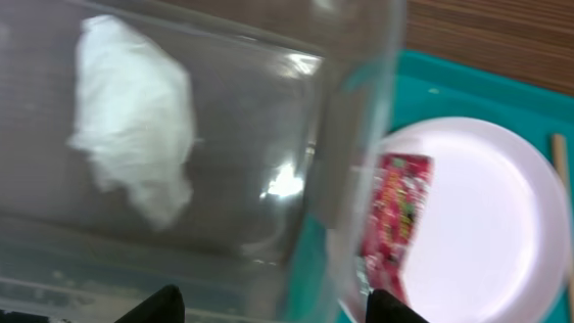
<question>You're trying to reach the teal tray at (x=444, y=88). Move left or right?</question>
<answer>right</answer>
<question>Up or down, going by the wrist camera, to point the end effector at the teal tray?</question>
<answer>up</answer>
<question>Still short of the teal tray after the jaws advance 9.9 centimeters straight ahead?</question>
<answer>yes</answer>
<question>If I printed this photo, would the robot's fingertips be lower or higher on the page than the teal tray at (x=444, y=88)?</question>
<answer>lower</answer>
